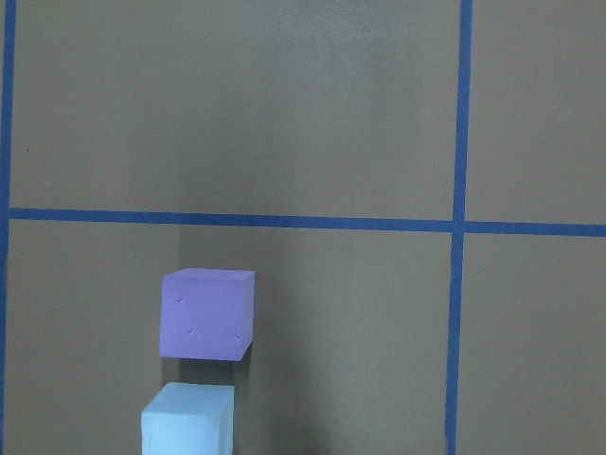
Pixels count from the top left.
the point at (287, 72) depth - 15in.
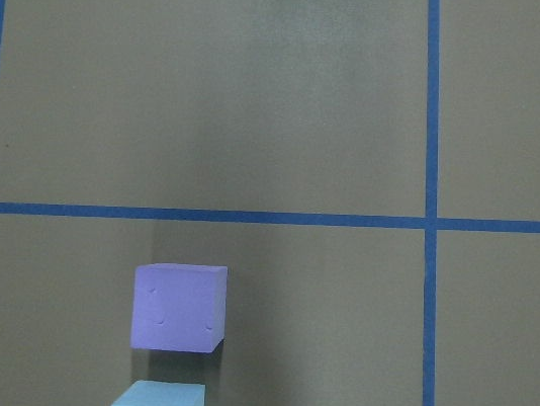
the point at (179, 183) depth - 16in.
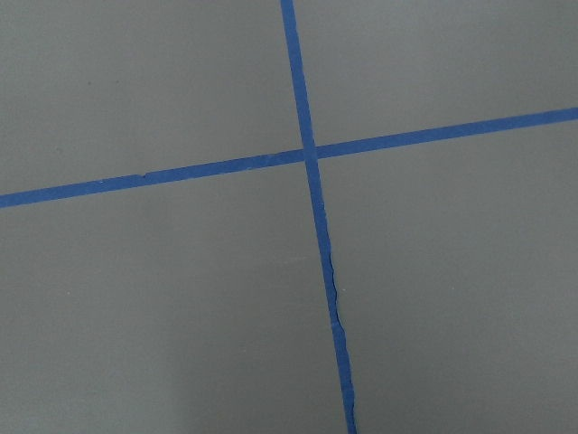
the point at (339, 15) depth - 13in.
